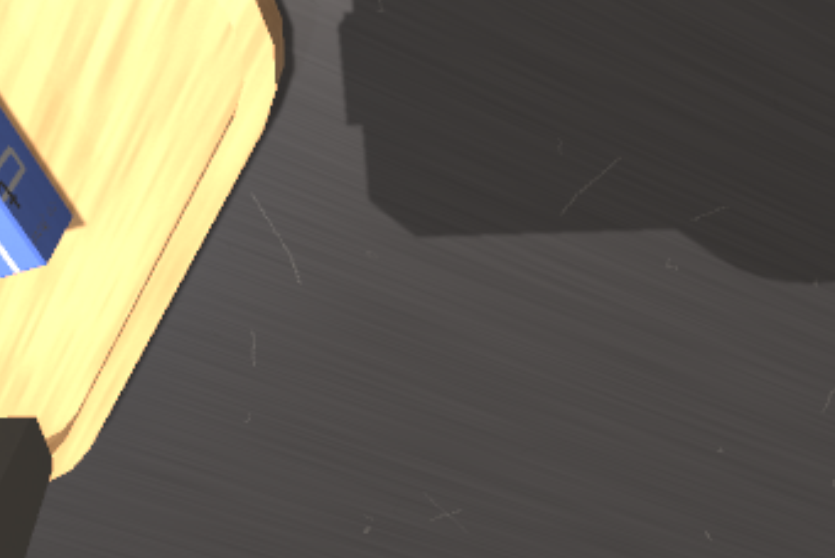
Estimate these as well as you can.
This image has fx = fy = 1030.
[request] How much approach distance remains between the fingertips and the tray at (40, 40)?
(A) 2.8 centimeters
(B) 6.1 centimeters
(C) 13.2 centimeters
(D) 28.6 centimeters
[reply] (C) 13.2 centimeters
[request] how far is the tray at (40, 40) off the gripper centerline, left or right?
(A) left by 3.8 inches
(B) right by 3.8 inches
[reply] (A) left by 3.8 inches
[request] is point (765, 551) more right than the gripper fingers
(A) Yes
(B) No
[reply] (A) Yes
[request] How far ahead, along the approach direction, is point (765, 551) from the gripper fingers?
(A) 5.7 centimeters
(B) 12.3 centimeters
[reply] (B) 12.3 centimeters
